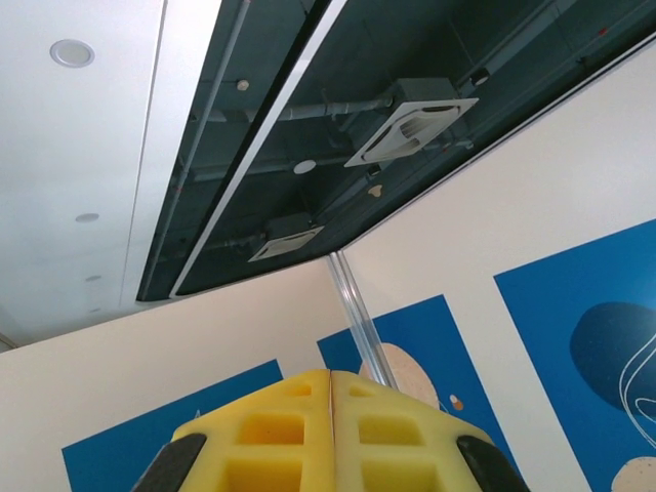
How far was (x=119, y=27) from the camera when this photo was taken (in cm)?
145.7

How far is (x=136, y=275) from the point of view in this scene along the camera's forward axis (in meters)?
4.041

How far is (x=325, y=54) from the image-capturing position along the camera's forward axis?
8.856 feet

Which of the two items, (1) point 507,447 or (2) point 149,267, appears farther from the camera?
(2) point 149,267

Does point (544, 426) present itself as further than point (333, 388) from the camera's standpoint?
Yes

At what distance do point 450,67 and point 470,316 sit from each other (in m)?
3.188

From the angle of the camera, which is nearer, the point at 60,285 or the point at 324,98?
the point at 324,98

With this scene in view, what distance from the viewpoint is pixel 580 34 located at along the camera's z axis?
100.21 inches

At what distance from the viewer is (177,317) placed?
82.8 cm

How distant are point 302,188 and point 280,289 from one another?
3.746 meters

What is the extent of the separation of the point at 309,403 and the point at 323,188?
4.728m

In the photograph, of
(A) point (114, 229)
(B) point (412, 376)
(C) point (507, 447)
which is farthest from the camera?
(A) point (114, 229)

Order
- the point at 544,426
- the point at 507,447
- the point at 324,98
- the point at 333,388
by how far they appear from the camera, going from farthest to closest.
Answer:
the point at 324,98, the point at 507,447, the point at 544,426, the point at 333,388

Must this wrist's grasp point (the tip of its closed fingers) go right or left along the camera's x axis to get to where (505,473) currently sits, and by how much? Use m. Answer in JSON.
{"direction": "right", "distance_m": 0.023}

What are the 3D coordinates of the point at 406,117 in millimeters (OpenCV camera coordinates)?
(669, -1071, 3345)

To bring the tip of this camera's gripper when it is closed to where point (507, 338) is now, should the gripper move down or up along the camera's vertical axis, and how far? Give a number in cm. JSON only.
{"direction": "down", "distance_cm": 12.8}

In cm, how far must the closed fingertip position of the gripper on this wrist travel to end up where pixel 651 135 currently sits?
57.0

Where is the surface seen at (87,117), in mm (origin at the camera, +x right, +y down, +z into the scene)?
(-1070, -577, 1791)

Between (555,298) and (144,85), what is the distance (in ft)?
5.965

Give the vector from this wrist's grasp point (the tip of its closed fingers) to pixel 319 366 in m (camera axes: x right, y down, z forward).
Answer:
(-0.017, 0.245, 0.839)

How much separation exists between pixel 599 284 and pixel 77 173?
7.757ft

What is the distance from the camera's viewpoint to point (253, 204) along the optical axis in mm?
4435

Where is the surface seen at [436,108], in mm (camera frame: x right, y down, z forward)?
(924, -1157, 3367)

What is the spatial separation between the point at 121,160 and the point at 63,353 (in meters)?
1.755

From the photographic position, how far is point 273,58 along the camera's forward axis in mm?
2476

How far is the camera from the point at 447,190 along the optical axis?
73.8 centimetres

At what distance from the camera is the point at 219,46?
87.30 inches
